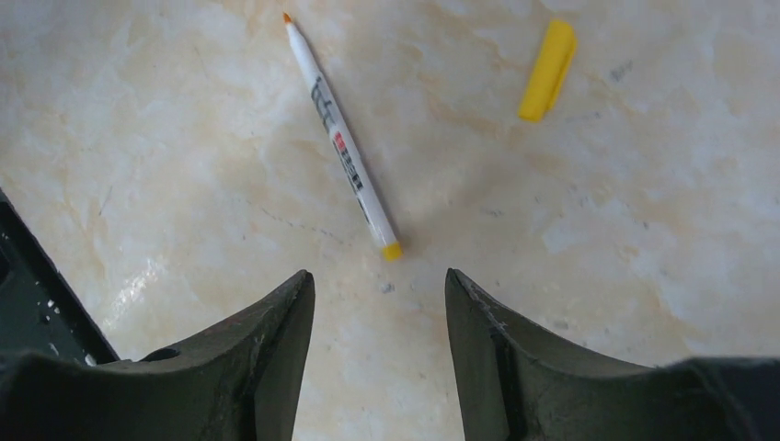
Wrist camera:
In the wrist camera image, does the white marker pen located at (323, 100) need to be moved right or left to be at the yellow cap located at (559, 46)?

right

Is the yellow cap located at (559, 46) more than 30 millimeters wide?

no

